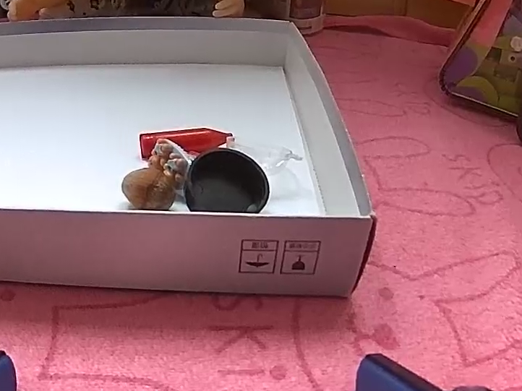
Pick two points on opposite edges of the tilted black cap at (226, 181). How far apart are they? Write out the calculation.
Actual size ≈ 3.4 cm
Edges: (185, 181), (267, 181)
Size in pixels = 267 - 185 = 82 px
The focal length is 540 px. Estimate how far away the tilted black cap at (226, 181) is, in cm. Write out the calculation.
Distance = focal length * actual size / size in pixels = 540 * 3.4 / 82 = 22.4 cm
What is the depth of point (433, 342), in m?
0.173
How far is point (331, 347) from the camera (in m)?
0.173
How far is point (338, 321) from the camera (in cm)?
18.2
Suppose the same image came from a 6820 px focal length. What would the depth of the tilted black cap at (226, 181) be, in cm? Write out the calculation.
Distance = focal length * actual size / size in pixels = 6820 * 3.4 / 82 = 282.8 cm
